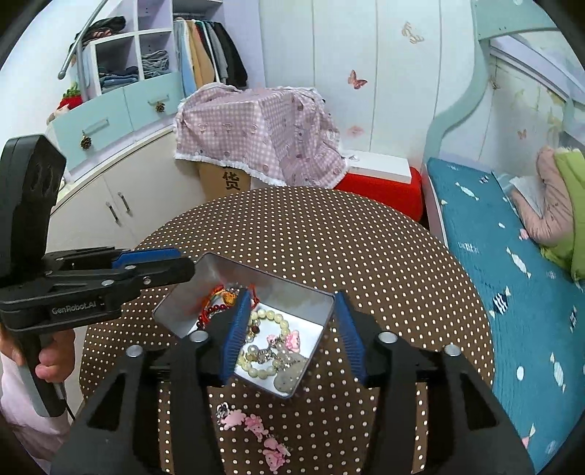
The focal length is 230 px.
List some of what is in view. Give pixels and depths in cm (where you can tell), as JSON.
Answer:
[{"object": "teal sheet", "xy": [512, 255]}, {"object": "silver metal box", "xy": [215, 270], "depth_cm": 24.2}, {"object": "cream pearl bracelet", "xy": [268, 318]}, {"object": "pink charm bracelet", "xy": [256, 429]}, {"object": "dark red bead bracelet", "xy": [217, 307]}, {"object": "pink checked cloth", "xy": [256, 128], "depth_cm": 80.4}]

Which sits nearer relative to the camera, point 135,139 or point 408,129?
point 135,139

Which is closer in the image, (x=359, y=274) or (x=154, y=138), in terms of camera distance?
(x=359, y=274)

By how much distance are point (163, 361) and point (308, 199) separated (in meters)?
0.376

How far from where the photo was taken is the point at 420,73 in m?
0.907

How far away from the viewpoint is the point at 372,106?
3.881ft

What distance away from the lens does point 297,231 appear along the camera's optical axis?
347 mm

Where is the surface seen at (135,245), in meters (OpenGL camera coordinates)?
(-0.706, -0.036, -0.850)

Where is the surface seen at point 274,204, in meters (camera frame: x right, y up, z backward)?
(-0.030, 0.060, -0.406)

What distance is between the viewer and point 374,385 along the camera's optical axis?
0.062 meters

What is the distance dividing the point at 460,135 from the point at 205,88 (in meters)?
1.540

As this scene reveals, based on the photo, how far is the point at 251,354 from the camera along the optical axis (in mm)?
205

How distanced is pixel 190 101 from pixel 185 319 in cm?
110.4

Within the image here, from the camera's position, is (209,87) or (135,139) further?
(209,87)

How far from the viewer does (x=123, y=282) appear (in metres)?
0.095

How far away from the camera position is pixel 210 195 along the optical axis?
1.204 meters

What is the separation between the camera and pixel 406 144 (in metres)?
1.254

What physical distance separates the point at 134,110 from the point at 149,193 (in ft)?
1.361
